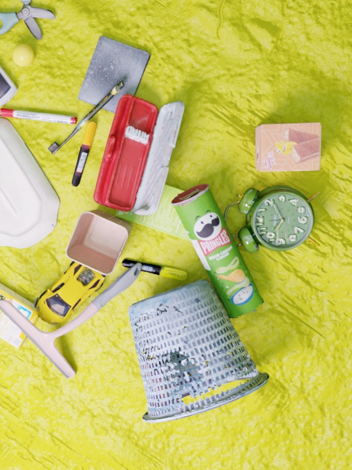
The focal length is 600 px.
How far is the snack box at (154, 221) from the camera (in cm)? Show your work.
Edges: (115, 212), (189, 237)
Physical span ≈ 14.1 cm
Span in pixels = √((189 − 115)² + (237 − 212)²) = 78 px
Depth = focal length × physical span ÷ span in pixels = 600 × 14.1 ÷ 78 = 108.5 cm
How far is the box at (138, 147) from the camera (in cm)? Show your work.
Edges: (150, 102), (121, 210)
Physical span ≈ 19.0 cm
Span in pixels = √((150 − 121)² + (210 − 102)²) = 112 px
Depth = focal length × physical span ÷ span in pixels = 600 × 19.0 ÷ 112 = 101.8 cm
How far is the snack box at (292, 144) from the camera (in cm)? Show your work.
Edges: (255, 146), (321, 146)
Physical span ≈ 11.1 cm
Span in pixels = 321 − 255 = 66 px
Depth = focal length × physical span ÷ span in pixels = 600 × 11.1 ÷ 66 = 100.9 cm
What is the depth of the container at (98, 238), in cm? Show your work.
Edges: (109, 214), (86, 267)
Physical span ≈ 10.2 cm
Span in pixels = √((109 − 86)² + (267 − 214)²) = 58 px
Depth = focal length × physical span ÷ span in pixels = 600 × 10.2 ÷ 58 = 105.5 cm
